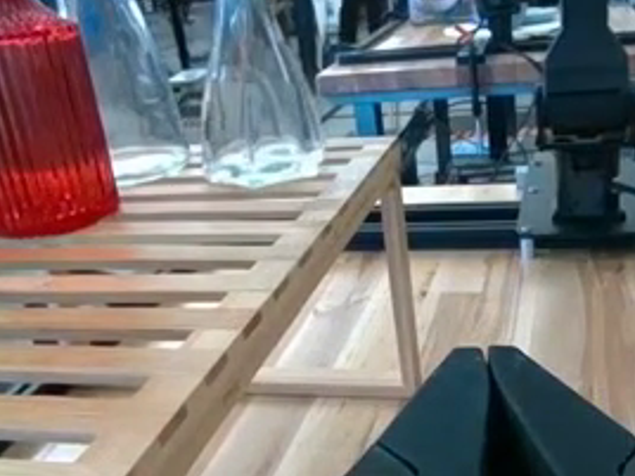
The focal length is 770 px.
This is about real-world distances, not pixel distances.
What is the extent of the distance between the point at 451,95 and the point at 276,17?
1.384 m

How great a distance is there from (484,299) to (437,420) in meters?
0.543

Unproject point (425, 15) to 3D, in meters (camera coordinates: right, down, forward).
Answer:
(0.316, -0.643, 2.205)

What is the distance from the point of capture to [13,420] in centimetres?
21.5

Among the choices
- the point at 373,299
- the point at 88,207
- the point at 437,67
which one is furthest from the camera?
the point at 437,67

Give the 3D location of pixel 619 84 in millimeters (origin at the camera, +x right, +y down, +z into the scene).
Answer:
(245, -125, 596)

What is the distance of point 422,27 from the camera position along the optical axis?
2181mm

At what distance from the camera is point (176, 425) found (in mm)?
207

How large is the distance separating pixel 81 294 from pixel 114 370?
6.6 cm

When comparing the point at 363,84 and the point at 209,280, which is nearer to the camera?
the point at 209,280

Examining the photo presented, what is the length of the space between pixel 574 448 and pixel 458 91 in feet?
5.572

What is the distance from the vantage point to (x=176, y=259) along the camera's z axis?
1.015 feet

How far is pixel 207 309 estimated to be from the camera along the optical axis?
0.863 ft

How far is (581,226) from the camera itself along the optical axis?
0.656m

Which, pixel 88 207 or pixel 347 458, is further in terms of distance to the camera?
pixel 347 458

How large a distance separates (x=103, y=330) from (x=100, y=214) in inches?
4.78

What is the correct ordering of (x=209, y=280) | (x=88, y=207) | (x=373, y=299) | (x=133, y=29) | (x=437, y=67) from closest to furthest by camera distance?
(x=209, y=280) → (x=88, y=207) → (x=133, y=29) → (x=373, y=299) → (x=437, y=67)

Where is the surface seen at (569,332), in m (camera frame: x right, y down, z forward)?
(0.183, 0.068, 0.535)

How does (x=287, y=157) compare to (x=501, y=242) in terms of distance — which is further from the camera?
(x=501, y=242)

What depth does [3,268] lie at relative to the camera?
12.85 inches

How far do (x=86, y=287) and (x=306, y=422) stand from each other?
228mm

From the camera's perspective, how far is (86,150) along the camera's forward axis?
36.2cm

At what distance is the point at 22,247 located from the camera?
1.143 feet
